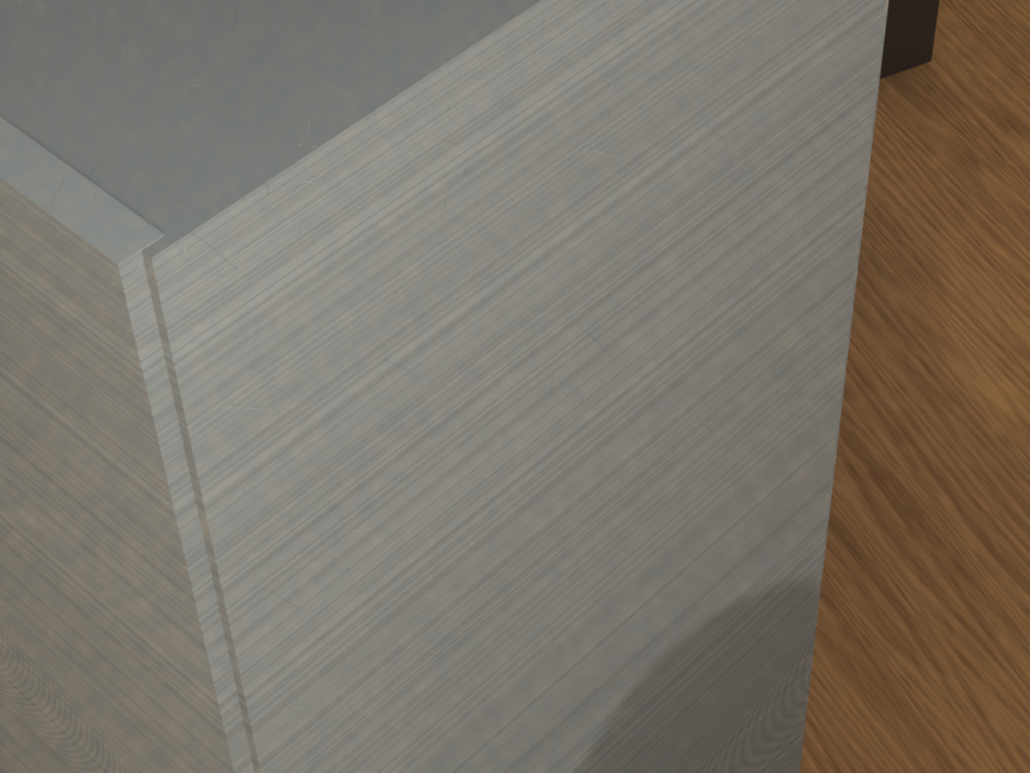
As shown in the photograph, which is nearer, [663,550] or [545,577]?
[545,577]

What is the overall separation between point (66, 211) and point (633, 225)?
0.196m

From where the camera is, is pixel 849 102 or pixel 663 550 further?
pixel 663 550

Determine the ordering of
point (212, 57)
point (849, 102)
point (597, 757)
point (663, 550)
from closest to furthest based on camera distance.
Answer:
point (212, 57), point (849, 102), point (663, 550), point (597, 757)

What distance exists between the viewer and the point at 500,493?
65.9 centimetres

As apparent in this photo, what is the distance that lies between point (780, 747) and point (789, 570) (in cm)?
13.3

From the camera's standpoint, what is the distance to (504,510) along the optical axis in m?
0.666

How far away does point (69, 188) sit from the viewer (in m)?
0.502

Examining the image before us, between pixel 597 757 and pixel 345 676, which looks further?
pixel 597 757

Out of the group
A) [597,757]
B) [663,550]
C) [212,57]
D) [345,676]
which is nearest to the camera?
[212,57]

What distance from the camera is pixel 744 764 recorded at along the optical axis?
94.3cm

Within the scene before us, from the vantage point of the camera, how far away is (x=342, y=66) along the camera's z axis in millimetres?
530

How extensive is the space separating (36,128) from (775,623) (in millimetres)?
456

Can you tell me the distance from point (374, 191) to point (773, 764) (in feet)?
1.676

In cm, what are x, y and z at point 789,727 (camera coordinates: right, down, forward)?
(12.2, 15.1, 96.2)

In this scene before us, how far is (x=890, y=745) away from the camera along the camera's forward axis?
1.927 m

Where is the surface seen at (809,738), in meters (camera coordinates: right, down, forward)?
(0.263, 0.313, 1.935)

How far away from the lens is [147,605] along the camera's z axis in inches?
23.80

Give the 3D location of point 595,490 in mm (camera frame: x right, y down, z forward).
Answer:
(26, 34, 705)

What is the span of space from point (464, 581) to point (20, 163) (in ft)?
0.726

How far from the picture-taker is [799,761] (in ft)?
3.303

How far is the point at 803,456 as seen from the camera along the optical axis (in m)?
0.818

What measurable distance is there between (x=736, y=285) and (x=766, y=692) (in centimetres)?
26.9
